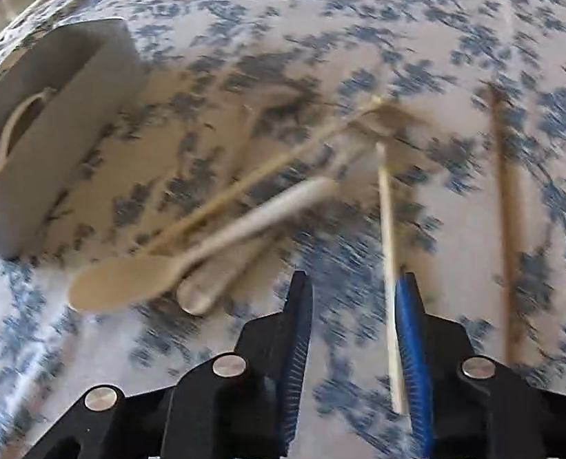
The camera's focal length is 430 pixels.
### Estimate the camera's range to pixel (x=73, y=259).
244 mm.

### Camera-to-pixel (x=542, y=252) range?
184 mm.

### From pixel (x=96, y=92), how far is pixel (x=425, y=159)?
240 mm.

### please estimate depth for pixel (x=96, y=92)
288 mm.

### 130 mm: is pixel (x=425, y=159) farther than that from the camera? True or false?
True.

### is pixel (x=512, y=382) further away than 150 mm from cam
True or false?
False.

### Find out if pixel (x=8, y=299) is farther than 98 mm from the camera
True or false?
True.

